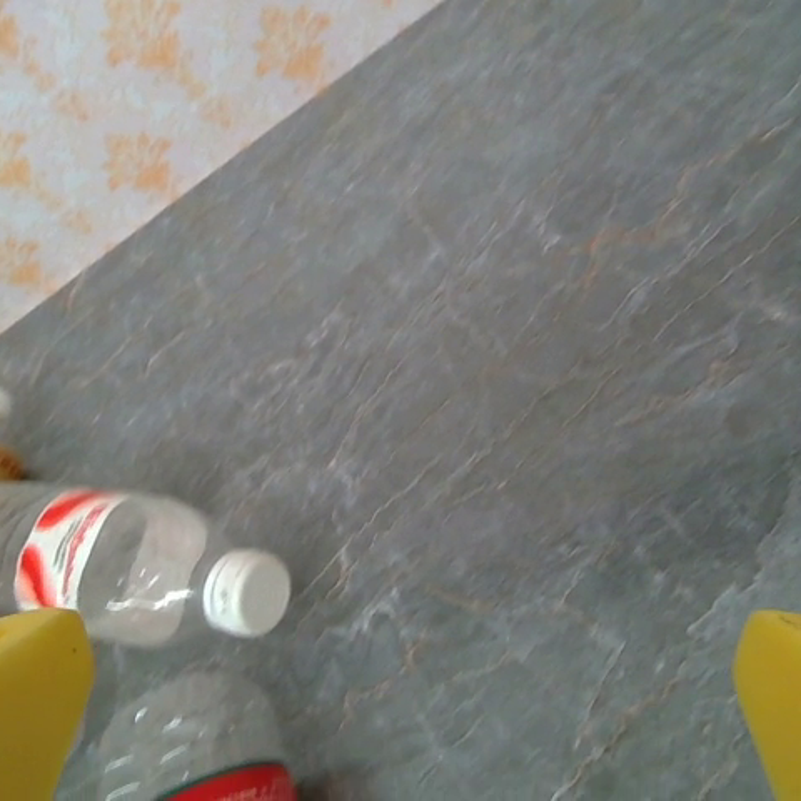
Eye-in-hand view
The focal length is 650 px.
Query: From the camera, which is not to the right of the other, the red-and-white label located at (54, 559) or the white cap located at (246, 588)?
1. the red-and-white label
2. the white cap
Result: 1
Query: Suppose a robot must pull the red-and-white label located at (54, 559), not push it, so it lines up with the image centre. Which side of the red-and-white label located at (54, 559) should the gripper hold, right or left?
1. left
2. right
Result: 2
Query: If the robot kept only the left half of the image, would the white cap located at (246, 588) still be visible?
1. yes
2. no
Result: 1
